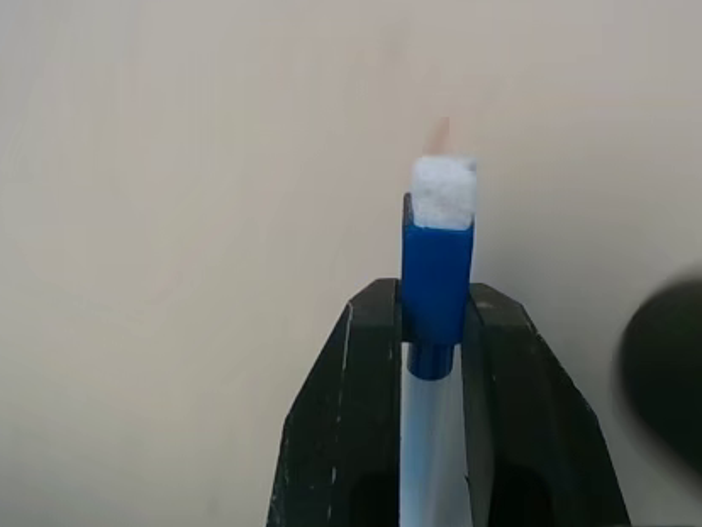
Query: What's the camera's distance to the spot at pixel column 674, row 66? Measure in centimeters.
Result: 19.5 centimeters.
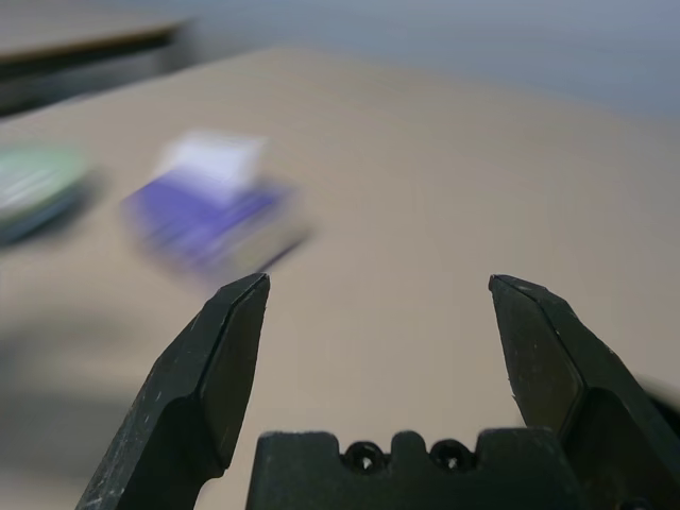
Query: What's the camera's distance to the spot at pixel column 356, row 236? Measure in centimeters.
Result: 42.8 centimeters.
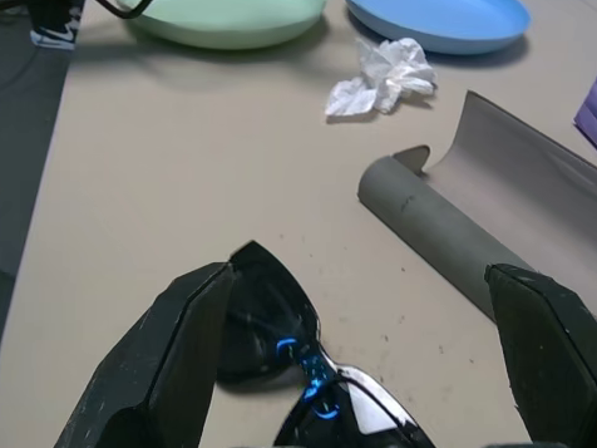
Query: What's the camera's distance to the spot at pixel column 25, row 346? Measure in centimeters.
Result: 20.1 centimeters.
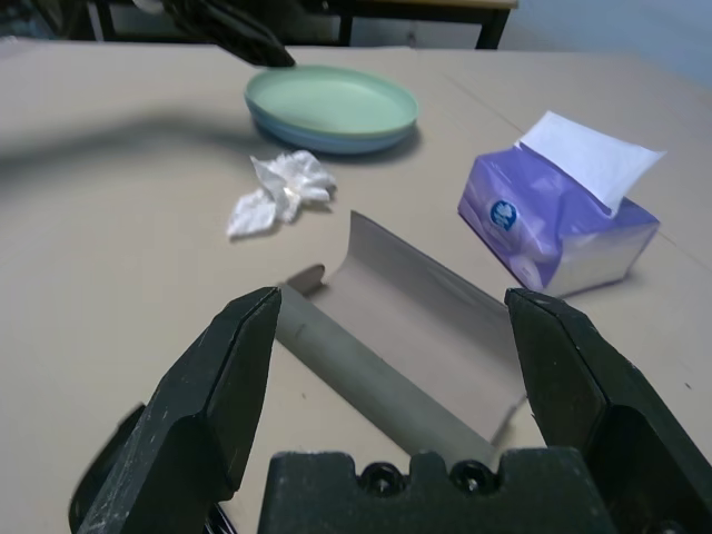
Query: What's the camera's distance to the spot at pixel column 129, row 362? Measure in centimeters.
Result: 23.8 centimeters.
